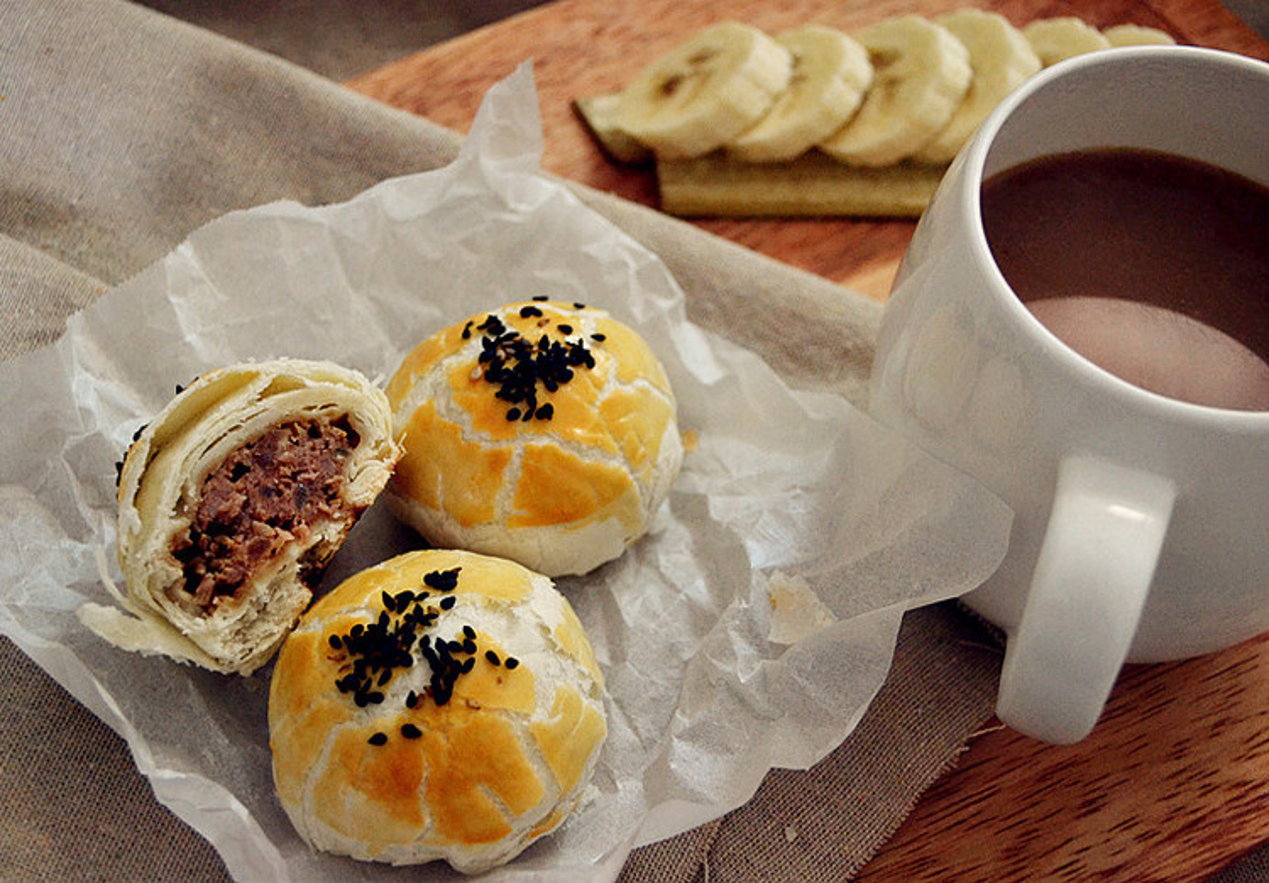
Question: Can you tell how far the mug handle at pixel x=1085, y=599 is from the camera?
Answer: 29.1 centimetres.

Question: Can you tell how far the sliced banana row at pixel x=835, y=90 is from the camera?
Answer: 42.4 centimetres.

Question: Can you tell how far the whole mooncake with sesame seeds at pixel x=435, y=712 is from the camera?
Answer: 32.9 centimetres.

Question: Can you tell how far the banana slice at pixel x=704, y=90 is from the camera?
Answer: 42.5 centimetres.

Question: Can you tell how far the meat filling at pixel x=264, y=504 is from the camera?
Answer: 34.9 centimetres.

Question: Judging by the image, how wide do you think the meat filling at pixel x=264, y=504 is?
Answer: 2.6 centimetres.

